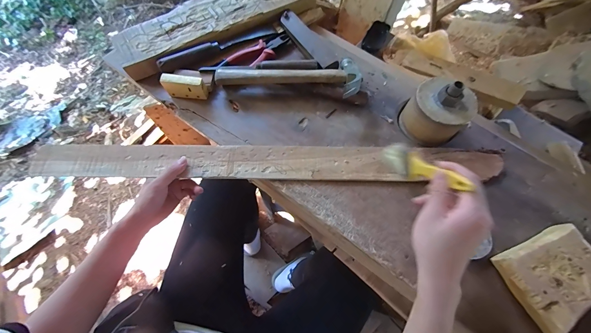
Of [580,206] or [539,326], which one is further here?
[580,206]

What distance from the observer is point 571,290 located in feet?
1.093

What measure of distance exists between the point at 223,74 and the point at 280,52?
0.466ft

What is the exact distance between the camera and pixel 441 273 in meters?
0.289

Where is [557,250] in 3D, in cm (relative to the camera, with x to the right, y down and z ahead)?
(37.3, 12.0, 35.4)

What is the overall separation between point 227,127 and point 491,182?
1.614ft

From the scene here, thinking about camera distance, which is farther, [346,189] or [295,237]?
[295,237]

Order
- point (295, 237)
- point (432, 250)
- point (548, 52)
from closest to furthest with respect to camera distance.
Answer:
point (432, 250) < point (295, 237) < point (548, 52)

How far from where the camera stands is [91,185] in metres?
1.459

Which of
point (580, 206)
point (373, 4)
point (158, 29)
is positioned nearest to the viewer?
point (580, 206)

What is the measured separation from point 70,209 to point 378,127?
1.638m

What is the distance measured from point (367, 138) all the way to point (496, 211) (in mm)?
246

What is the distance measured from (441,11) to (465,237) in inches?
87.05

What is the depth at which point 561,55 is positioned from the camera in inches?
48.14

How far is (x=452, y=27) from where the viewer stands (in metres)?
1.845

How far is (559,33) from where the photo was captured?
1.535 metres

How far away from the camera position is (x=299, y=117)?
494 mm

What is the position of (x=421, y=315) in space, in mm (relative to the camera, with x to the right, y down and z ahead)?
(151, 177, 297)

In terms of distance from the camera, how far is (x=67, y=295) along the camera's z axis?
0.388 metres

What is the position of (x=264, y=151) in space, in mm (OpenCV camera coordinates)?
(-56, -28, 454)

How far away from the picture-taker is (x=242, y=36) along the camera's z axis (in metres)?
0.558

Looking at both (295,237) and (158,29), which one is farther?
(295,237)

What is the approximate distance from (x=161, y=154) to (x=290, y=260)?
78.5cm
